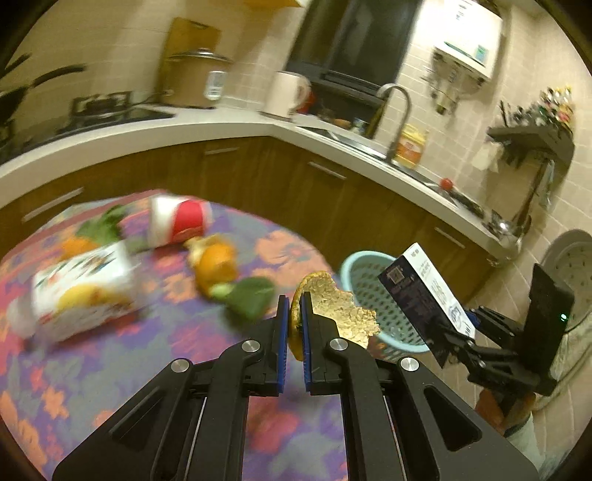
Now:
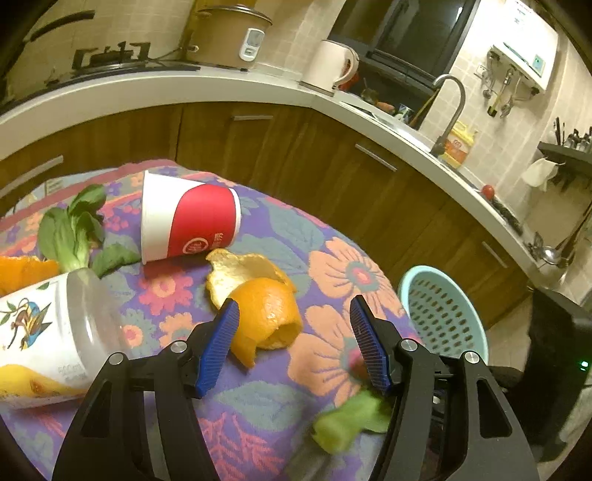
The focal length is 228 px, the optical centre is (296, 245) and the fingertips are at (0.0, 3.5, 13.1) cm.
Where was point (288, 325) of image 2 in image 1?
[226, 264]
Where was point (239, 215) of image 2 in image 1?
[208, 216]
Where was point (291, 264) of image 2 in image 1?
[242, 245]
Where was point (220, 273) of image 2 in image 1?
[198, 248]
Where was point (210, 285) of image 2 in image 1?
[193, 254]
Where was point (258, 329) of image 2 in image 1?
[211, 271]
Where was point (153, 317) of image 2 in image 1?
[160, 276]
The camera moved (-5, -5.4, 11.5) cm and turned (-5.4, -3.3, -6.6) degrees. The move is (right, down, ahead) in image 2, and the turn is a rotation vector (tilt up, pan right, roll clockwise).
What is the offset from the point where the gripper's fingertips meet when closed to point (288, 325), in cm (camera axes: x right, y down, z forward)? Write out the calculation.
Match in image 1: (226, 264)
Lens distortion: small
With the camera's turn undone = (226, 264) rotated by (5.4, 3.3, 6.6) degrees = (240, 235)
Shift in y = 235 - 325 = -90 px
Pixels from centre = 235 - 245 = -10 px
Depth = (focal length * move down - pixels from centre * move ahead) / shift = (228 * (-5.4) - (-10) * 11.5) / (-90) = (-1231.2 - (-115)) / (-90) = -1116.2 / (-90) = 12.4 cm
Right of the camera: about -0.4 cm
Down from the camera: about 4.5 cm
From the fingertips = (right, down, depth) - fingertips = (-0.4, 4.5, 12.4) - (0.0, 3.5, 13.1) = (-0.4, 1.0, -0.7) cm
If I closed now, would that point be between the fingertips? yes
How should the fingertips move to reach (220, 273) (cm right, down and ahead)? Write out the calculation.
Match in image 1: (198, 248)
Lens distortion: small
With the camera's turn undone = (198, 248) rotated by (5.4, 3.3, 6.6) degrees = (214, 216)
Shift in y = 216 - 273 = -57 px
Pixels from centre = 216 - 245 = -29 px
Depth = (focal length * move down - pixels from centre * move ahead) / shift = (228 * (-5.4) - (-29) * 11.5) / (-57) = (-1231.2 - (-333.5)) / (-57) = -897.7 / (-57) = 15.7 cm
Right of the camera: about -5.4 cm
Down from the camera: about 2.1 cm
From the fingertips = (right, down, depth) - fingertips = (-5.4, 2.1, 15.7) - (0.0, 3.5, 13.1) = (-5.4, -1.4, 2.6) cm
If I closed now, would that point be between the fingertips? no
